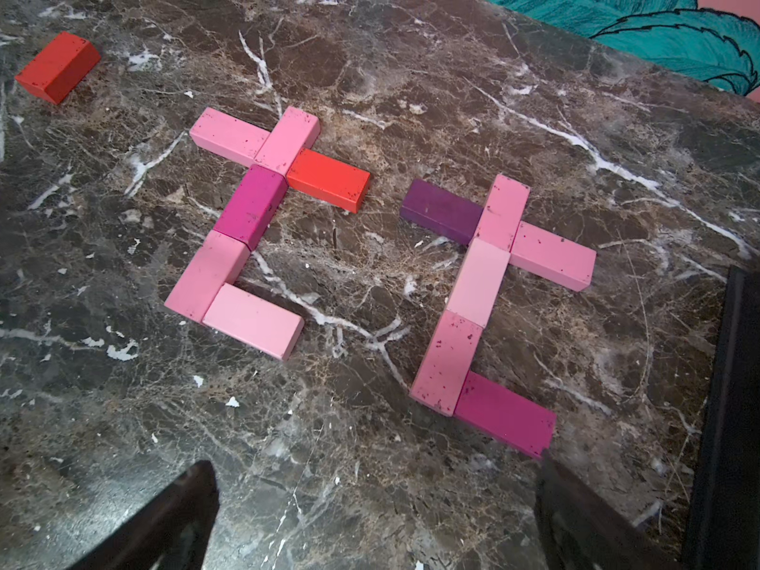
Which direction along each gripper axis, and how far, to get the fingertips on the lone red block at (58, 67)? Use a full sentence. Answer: Measured from the fingertips in the gripper frame, the lone red block at (58, 67) lies 27.3 cm to the left, 12.7 cm up and 26.0 cm forward.
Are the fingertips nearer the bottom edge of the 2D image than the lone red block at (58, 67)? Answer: Yes.
